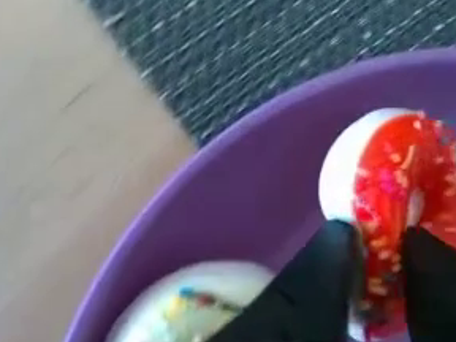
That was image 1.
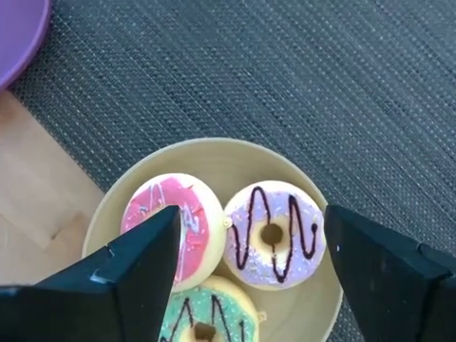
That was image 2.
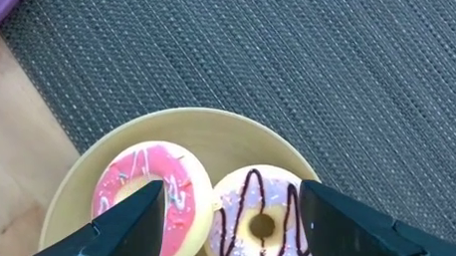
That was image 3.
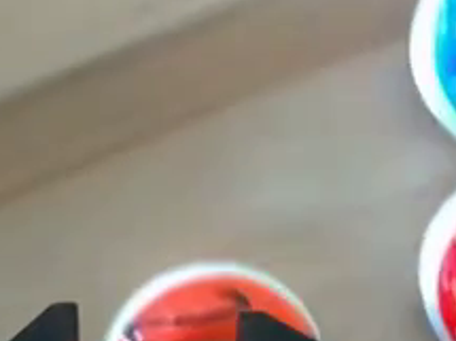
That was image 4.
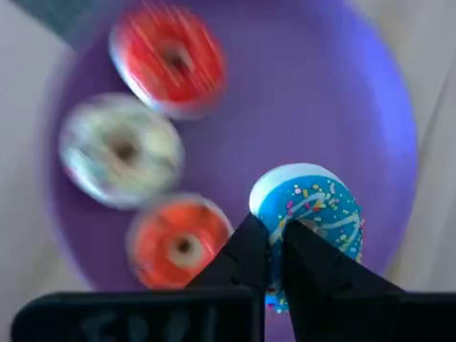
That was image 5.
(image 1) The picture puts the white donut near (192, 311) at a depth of 115 millimetres.
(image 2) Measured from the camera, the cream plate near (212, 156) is 247 millimetres away.
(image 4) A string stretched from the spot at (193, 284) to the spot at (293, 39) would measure 65 millimetres.
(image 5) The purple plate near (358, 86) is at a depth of 194 millimetres.
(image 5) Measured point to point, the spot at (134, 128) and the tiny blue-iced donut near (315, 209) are 88 millimetres apart.
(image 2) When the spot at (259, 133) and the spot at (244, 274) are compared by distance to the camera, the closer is the spot at (244, 274).
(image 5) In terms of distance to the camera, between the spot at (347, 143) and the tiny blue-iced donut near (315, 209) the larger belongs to the spot at (347, 143).
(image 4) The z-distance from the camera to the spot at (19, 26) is 160 millimetres.
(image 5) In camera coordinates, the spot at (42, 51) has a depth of 158 millimetres.
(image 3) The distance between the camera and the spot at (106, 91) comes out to 240 millimetres.
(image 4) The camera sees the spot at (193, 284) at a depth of 164 millimetres.
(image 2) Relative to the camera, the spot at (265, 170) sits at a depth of 247 millimetres.
